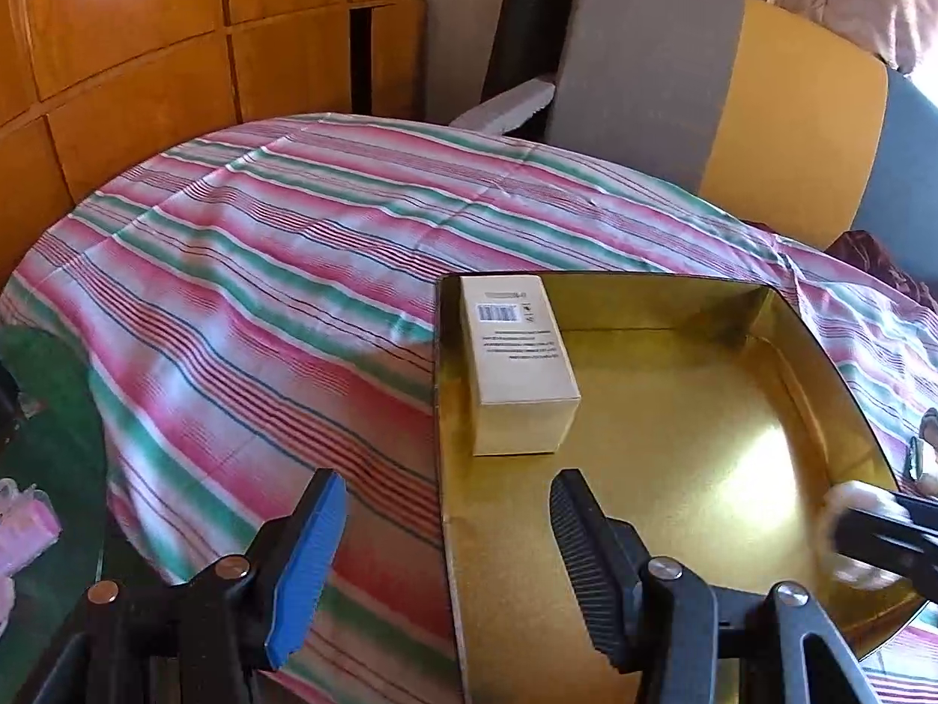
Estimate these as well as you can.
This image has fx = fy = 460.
Which is closest to the camera between the white box at pixel <525, 394> and the striped cloth?
=> the white box
How broad is the white box at pixel <525, 394>?
=> 5.4 cm
What's the physical length of the white box at pixel <525, 394>?
=> 10.8 cm
Let me know the depth of the barcode.
=> 25.9 cm
